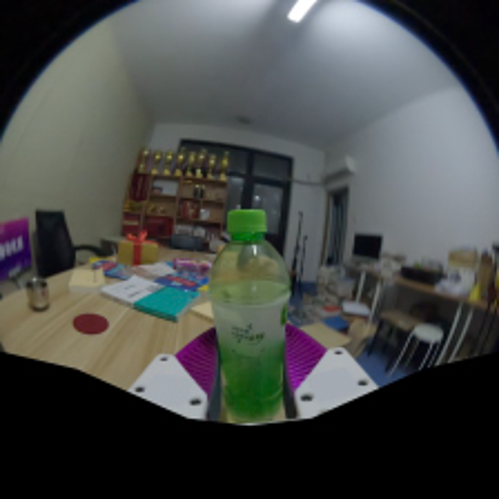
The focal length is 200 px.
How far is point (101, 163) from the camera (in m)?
1.75
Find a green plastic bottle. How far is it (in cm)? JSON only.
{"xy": [250, 312], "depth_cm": 9.6}
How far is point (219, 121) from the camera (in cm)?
307.1
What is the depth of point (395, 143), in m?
1.75
